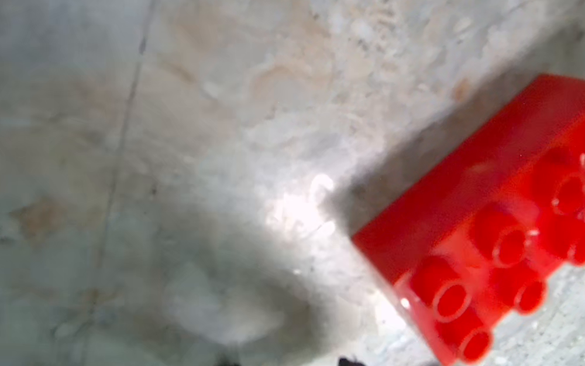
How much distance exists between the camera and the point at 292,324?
0.327 feet

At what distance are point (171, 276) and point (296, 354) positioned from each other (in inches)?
1.58

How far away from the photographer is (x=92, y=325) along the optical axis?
82mm

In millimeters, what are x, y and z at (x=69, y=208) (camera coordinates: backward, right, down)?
(-72, -41, 4)

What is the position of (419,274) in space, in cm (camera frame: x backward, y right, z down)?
(-8.3, 2.6, 1.8)

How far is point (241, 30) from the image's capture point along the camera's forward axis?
2.80 inches

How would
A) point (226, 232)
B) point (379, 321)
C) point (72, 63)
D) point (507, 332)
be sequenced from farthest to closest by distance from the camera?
1. point (507, 332)
2. point (379, 321)
3. point (226, 232)
4. point (72, 63)

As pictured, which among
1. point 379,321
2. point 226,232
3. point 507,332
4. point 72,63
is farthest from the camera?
point 507,332

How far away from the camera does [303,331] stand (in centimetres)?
10.2

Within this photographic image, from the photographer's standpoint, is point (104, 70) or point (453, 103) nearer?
point (104, 70)

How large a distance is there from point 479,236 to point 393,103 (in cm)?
3.2

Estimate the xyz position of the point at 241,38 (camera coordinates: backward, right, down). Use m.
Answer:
(-0.072, -0.010, -0.025)

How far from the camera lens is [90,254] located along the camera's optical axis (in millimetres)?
77

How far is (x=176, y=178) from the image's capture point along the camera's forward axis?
7.7cm

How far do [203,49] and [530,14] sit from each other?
7.7 cm

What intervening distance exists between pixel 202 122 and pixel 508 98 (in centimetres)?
7.5

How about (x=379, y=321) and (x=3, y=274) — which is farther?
(x=379, y=321)

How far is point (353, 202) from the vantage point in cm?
9.3

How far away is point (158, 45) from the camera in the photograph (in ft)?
0.222

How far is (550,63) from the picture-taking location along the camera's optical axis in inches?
3.87

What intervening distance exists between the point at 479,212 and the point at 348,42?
0.044 metres

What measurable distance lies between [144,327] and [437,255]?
6.4cm

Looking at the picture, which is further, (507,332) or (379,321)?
(507,332)
